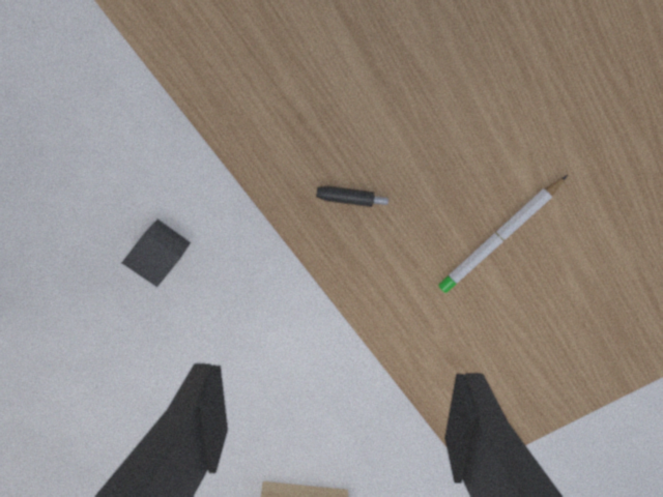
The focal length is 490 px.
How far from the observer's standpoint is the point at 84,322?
1.262 feet

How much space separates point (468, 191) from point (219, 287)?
0.200m

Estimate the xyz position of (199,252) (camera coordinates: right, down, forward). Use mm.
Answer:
(-99, 3, 364)

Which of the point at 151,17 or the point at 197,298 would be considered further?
the point at 197,298

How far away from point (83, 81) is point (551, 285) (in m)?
0.365

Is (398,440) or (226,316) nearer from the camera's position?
(226,316)

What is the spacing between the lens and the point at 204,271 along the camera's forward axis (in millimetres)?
370

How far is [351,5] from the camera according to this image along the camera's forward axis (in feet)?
0.989

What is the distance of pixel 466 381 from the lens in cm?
12.2

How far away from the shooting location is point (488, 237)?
363 mm

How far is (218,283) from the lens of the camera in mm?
374

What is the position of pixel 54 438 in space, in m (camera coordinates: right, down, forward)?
(-0.244, 0.167, 0.428)

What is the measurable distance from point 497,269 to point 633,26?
7.15 inches

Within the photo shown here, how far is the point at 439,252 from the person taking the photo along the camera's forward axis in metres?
0.367

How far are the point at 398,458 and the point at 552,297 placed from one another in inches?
7.90

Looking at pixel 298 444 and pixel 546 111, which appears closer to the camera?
pixel 546 111

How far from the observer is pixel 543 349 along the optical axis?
0.402 m
